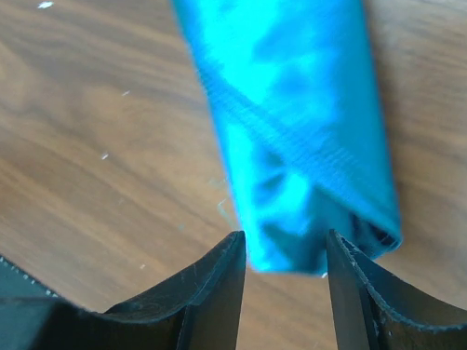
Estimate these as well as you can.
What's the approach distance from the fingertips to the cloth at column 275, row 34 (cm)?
4.7 centimetres

